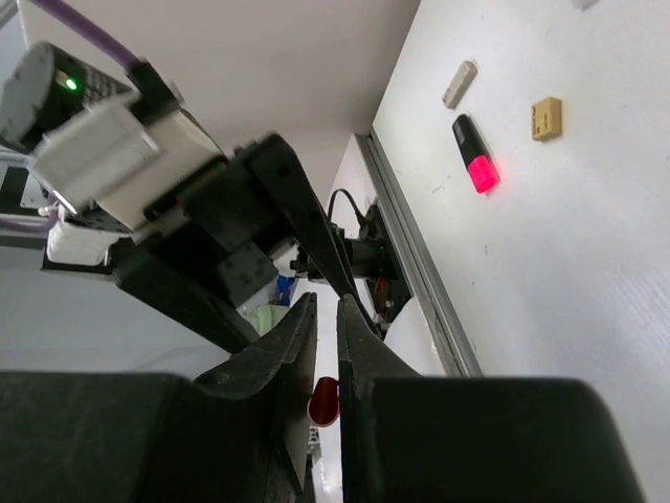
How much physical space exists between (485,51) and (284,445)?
0.498 m

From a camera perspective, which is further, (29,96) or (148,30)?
(148,30)

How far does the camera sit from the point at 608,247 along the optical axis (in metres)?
0.306

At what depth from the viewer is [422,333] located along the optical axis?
52.8 centimetres

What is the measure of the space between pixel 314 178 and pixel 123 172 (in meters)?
0.734

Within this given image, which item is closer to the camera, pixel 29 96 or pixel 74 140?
pixel 74 140

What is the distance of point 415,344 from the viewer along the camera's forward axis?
1.781ft

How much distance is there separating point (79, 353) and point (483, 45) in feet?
9.489

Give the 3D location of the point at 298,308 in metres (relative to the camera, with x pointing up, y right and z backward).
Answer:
(-0.018, -0.013, -0.121)

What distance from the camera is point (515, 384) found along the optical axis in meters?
0.034

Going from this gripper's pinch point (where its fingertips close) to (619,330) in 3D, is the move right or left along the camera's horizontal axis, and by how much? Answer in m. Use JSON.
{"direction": "right", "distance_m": 0.204}

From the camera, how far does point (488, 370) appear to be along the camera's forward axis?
0.417 meters

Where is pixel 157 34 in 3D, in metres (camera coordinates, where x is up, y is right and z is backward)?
(0.326, -0.284, -0.619)

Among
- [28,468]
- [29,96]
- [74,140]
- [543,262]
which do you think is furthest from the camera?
[543,262]

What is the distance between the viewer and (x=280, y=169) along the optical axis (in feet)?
0.675

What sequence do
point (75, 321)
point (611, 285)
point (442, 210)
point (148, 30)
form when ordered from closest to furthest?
1. point (611, 285)
2. point (442, 210)
3. point (148, 30)
4. point (75, 321)

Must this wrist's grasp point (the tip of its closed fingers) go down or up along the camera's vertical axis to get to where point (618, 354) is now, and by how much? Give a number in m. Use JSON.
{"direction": "down", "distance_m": 0.057}

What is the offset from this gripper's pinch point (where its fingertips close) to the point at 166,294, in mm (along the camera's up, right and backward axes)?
(-4, -82, -54)

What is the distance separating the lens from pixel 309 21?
2.131 ft

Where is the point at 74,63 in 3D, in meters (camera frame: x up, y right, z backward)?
(0.096, -0.140, -0.212)

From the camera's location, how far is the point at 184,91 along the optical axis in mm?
693

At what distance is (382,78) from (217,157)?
2.000 ft

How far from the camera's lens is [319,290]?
954 millimetres

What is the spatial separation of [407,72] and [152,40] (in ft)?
1.296

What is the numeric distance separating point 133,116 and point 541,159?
0.340m

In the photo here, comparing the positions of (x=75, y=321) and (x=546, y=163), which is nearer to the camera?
(x=546, y=163)

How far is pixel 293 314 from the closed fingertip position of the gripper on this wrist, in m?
0.035
